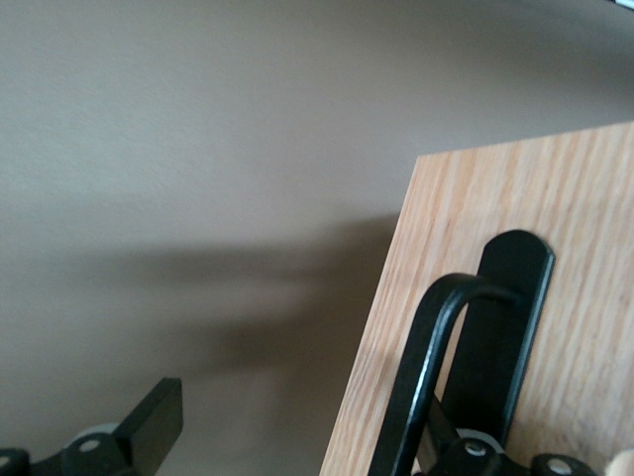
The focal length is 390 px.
Figure out the depth difference between the spot at (448, 242) and the closer spot at (555, 272)
Answer in cm. Round it. Leave out the unit.

4

Quick check: how far is the spot at (52, 134) from the spot at (555, 272)? Answer in cm. Round it. Leave out the unit.

32

Are the camera and the spot at (223, 166) less than 19cm apart?

nope

The spot at (52, 134) or the spot at (600, 240), which one's closer?

spot at (600, 240)

Please report the distance between the lens and the spot at (130, 427). Answer in cm. Round it. Leave out the unit.

11

Kindly provide the distance between the spot at (448, 242) and the spot at (223, 166). Answer in cm. Round it. Leave out the unit.

21

Checking: how far is the spot at (193, 79) from my camera right now? Answer in cm. Round it. Leave out the unit.

31

